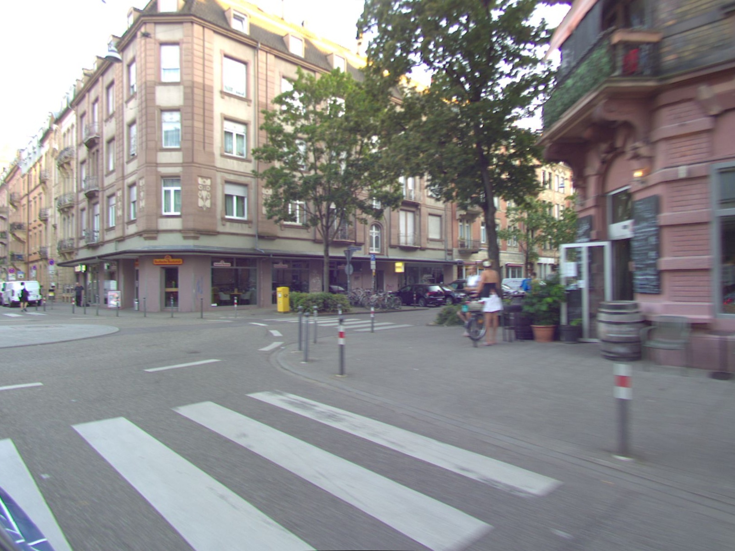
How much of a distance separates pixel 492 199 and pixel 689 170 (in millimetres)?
9517

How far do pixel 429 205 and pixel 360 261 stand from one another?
9.64 m

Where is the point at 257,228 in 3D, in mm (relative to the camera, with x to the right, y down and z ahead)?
(-6531, -2712, 26966)

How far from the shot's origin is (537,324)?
33.5 feet

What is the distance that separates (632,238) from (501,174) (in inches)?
302

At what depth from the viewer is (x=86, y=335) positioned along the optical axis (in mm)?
12847

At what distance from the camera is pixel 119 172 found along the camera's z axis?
27.5 meters

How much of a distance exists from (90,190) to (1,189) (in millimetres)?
49959

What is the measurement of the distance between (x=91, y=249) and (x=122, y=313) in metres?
10.7

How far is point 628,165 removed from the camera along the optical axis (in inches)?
349

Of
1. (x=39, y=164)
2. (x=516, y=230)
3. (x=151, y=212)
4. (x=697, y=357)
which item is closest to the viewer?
(x=697, y=357)

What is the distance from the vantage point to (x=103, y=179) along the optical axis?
30375 millimetres

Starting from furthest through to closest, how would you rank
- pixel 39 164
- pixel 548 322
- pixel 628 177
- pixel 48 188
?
pixel 39 164, pixel 48 188, pixel 548 322, pixel 628 177

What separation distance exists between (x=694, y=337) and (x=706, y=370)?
515 millimetres

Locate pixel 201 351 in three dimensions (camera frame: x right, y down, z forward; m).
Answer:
(-3.73, 1.67, 10.25)

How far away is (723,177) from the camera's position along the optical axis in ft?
22.9

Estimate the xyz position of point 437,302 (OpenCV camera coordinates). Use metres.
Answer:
(4.42, 1.69, 29.07)

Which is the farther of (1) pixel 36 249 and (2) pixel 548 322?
(1) pixel 36 249

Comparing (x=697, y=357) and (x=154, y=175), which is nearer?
(x=697, y=357)

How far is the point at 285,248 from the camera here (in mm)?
28425

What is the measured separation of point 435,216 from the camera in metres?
39.5

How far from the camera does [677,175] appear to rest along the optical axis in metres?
7.25

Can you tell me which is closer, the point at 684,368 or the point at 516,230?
the point at 684,368
